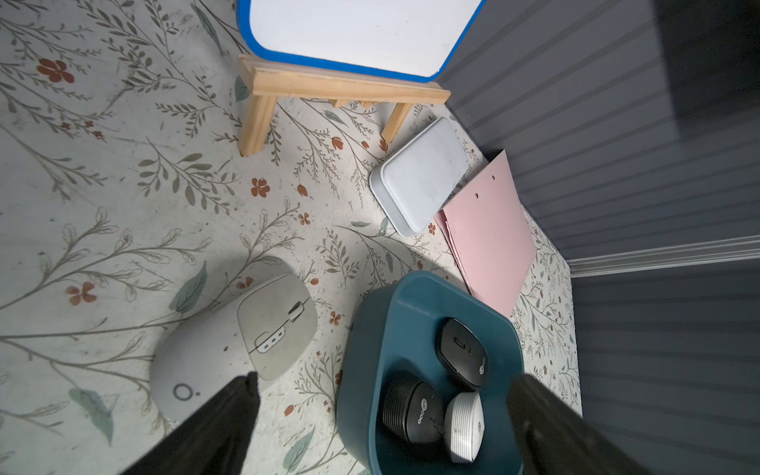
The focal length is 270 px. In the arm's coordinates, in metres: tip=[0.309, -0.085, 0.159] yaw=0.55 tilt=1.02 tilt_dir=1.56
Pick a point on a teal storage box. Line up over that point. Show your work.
Teal storage box: at (436, 299)
Where the gripper would land: (269, 366)
Offset right in the picture: about 0.182 m
Offset up in the picture: about 0.054 m
Picture right, in the arm's axes = (cos(yaw), sin(yaw)) = (cos(0.55), sin(0.55)) = (0.853, 0.523)
Picture up, in the arm's axes = (-sin(yaw), cos(yaw)) = (-0.523, 0.853)
Move = offset right * picture right + offset up * picture up = 0.182 * (0.853, 0.523) + 0.054 * (-0.523, 0.853) = (0.127, 0.141) m
Target = tip + move = (0.309, -0.085) + (0.127, 0.141) = (0.436, 0.056) m
Length of the move = sqrt(0.127^2 + 0.141^2) = 0.190 m
Lined up before the move (within 0.02 m)? 0.190 >= 0.02, so no
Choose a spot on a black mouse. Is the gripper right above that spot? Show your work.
Black mouse: at (460, 350)
Where the gripper would land: (269, 366)
Offset right in the picture: about 0.239 m
Offset up in the picture: about 0.001 m
Picture right, in the arm's axes = (cos(yaw), sin(yaw)) = (cos(0.55), sin(0.55)) = (0.853, 0.523)
Picture up, in the arm's axes = (-sin(yaw), cos(yaw)) = (-0.523, 0.853)
Move = offset right * picture right + offset up * picture up = 0.239 * (0.853, 0.523) + 0.001 * (-0.523, 0.853) = (0.203, 0.126) m
Target = tip + move = (0.309, -0.085) + (0.203, 0.126) = (0.512, 0.041) m
Length of the move = sqrt(0.203^2 + 0.126^2) = 0.239 m
Lined up (within 0.02 m)? 0.239 >= 0.02, so no
